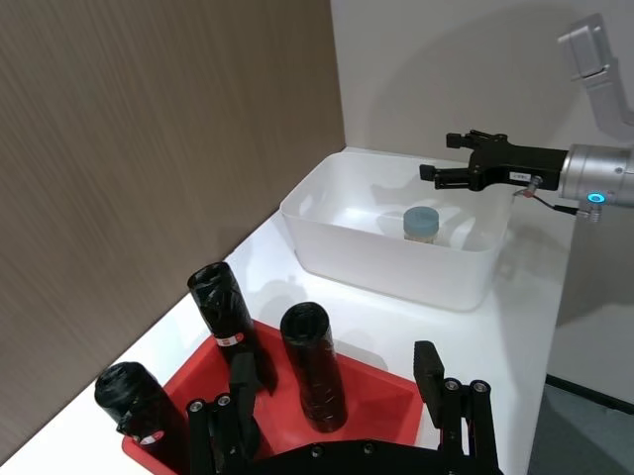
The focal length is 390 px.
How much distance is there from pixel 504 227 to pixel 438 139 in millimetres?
335

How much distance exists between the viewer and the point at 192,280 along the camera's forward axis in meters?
0.400

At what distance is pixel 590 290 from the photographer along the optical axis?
0.821m

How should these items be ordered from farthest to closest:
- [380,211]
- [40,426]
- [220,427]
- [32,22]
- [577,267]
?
1. [577,267]
2. [380,211]
3. [40,426]
4. [32,22]
5. [220,427]

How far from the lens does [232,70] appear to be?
57.5 centimetres

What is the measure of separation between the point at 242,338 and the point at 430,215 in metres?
0.302

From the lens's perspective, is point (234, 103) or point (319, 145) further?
point (319, 145)

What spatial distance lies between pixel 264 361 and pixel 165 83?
366 millimetres

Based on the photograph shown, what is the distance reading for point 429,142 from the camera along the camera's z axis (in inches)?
31.60

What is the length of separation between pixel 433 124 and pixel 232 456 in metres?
0.742

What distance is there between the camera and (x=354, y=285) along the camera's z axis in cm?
58.6

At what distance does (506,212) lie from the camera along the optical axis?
56.2 centimetres

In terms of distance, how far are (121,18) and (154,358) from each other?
0.427 meters

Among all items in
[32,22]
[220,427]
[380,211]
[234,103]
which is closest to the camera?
[220,427]

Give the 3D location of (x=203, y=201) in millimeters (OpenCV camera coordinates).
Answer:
(-174, -47, 592)

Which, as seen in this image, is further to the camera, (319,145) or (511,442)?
(319,145)

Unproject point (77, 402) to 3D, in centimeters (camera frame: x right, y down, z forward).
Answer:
(-30.7, 21.7, 49.3)

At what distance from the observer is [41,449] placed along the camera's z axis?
1.472ft

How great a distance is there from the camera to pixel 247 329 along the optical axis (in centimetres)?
42.5

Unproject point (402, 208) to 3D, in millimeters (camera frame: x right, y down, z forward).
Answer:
(150, -42, 699)

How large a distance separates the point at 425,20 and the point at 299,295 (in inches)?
20.06

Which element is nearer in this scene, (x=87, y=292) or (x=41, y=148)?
(x=41, y=148)

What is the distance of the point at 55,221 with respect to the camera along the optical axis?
425 millimetres
